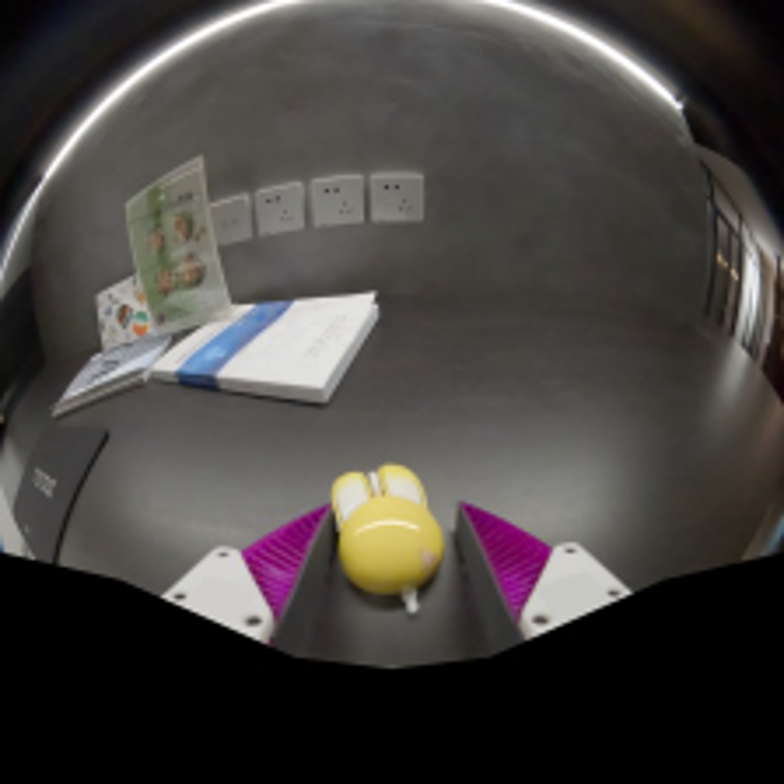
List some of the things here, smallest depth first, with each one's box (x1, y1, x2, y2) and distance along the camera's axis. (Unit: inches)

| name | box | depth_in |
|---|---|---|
| yellow bunny toy | [332, 466, 444, 612] | 5.5 |
| white book | [154, 294, 378, 402] | 13.7 |
| white wall socket | [256, 182, 304, 238] | 17.1 |
| white wall socket | [312, 175, 364, 228] | 17.2 |
| white wall socket | [371, 172, 424, 224] | 17.3 |
| white wall socket | [210, 196, 252, 245] | 17.3 |

